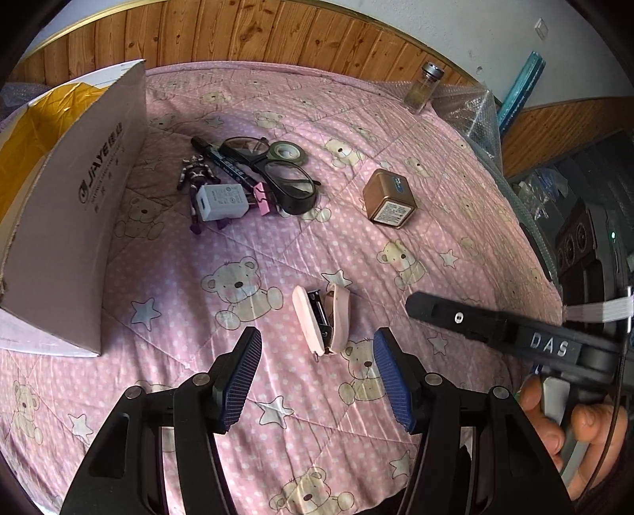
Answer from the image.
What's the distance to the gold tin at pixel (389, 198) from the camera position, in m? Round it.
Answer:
I'd estimate 0.25 meters.
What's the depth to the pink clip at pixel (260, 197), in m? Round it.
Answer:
Somewhere near 0.23 meters.
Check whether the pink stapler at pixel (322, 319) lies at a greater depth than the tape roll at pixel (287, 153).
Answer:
nope
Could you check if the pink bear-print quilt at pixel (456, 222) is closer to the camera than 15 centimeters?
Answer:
nope
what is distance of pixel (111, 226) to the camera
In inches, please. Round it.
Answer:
It's 7 inches away.
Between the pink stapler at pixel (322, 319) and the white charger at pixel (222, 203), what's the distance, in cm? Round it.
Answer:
13 centimeters
